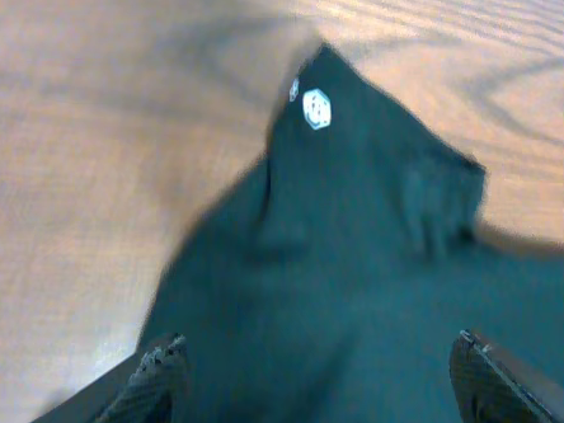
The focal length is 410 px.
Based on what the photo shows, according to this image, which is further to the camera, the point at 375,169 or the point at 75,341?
the point at 375,169

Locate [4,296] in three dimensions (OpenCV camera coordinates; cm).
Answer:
(-13.8, 4.3, 22.0)

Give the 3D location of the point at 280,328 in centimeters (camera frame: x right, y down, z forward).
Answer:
(0.0, 6.7, 24.0)

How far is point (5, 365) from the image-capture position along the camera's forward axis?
0.217 meters

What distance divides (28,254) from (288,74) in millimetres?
177

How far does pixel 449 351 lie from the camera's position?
0.862 feet

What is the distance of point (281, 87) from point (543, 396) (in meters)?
0.229

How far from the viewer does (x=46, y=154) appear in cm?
23.0

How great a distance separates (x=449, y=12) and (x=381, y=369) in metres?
0.256

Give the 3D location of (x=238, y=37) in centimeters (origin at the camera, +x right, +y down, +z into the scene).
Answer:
(-2.7, -10.8, 25.7)

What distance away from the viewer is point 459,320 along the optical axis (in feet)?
0.873

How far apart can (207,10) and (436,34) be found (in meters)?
0.160

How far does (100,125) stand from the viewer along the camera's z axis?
237mm

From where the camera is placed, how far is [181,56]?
0.249 m

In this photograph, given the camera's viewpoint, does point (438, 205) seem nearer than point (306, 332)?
No

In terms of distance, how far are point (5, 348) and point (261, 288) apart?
0.129 meters

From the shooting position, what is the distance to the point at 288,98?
0.253m

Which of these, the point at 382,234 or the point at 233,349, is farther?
the point at 382,234

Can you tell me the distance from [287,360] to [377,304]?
0.065 metres

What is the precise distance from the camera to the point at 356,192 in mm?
257

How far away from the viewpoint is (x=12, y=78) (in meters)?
0.231
